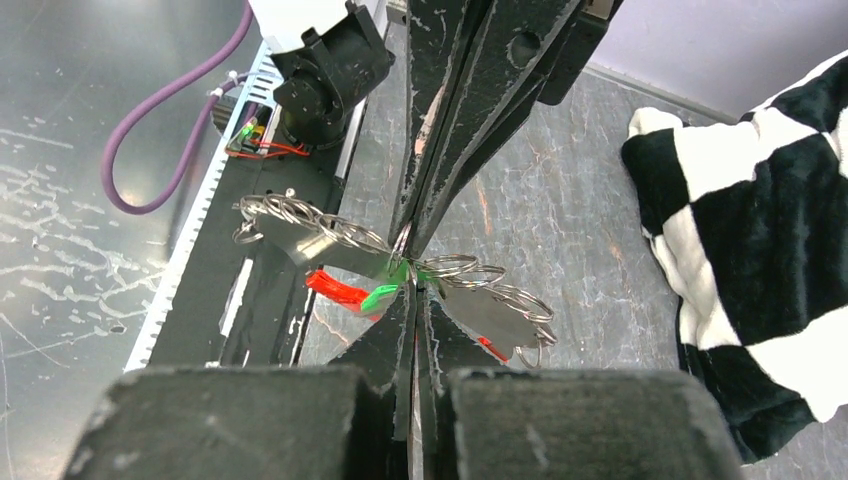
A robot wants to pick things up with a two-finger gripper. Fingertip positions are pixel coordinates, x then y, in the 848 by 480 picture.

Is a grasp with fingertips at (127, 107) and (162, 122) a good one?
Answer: Yes

